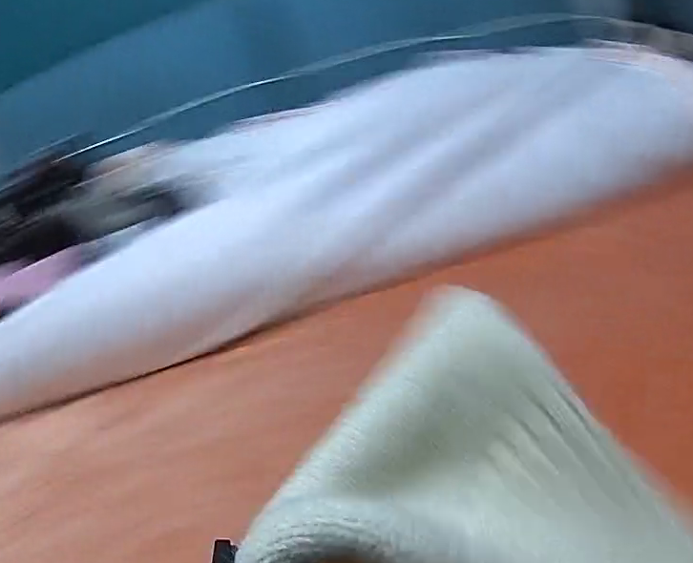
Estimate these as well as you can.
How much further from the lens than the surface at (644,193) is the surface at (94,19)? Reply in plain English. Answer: Something like 27.9 inches.
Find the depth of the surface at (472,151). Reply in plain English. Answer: It's 27.7 inches away.
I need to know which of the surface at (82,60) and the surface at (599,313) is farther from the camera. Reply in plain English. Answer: It's the surface at (82,60).
